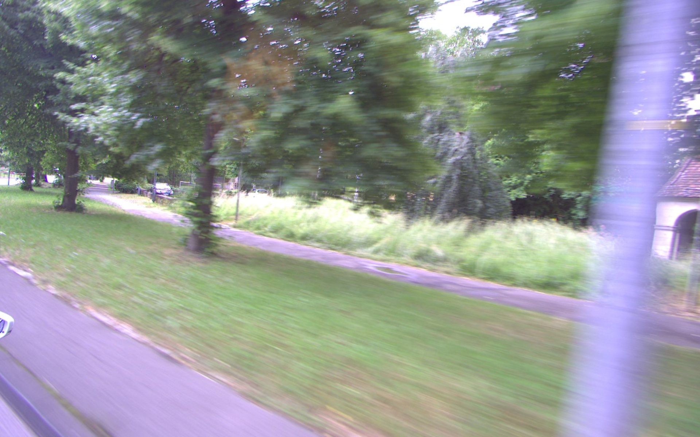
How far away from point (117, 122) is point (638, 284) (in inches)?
342

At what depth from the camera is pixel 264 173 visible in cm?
631

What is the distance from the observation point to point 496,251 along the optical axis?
38.7ft

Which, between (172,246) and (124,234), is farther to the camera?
(124,234)

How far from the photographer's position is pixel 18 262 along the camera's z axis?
586 cm

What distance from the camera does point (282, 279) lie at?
19.9 feet

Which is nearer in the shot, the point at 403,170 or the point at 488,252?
the point at 403,170

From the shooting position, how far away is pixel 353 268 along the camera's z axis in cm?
983

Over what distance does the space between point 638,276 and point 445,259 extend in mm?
9616

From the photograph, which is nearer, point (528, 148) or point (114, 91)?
point (528, 148)

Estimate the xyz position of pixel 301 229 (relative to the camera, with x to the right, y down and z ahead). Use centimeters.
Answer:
(-209, 6, 1501)

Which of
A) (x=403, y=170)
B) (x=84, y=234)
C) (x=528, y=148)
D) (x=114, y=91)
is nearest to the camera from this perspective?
(x=528, y=148)

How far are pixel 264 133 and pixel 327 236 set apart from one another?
8897 mm

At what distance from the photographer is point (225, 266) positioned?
6676 mm

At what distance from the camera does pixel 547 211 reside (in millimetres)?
25974

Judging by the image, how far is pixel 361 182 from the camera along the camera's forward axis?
5.96 meters

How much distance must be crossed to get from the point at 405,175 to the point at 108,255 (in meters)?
5.66

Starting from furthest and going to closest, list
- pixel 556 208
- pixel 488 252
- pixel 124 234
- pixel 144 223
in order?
pixel 556 208
pixel 144 223
pixel 488 252
pixel 124 234

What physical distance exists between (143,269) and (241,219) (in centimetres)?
1142

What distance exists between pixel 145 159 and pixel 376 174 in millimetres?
4650

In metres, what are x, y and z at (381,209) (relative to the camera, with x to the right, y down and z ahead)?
(0.58, -0.37, 7.15)

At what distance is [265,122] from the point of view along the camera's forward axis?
206 inches

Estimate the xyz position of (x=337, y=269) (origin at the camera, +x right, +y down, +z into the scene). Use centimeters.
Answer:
(-32, 92, 830)
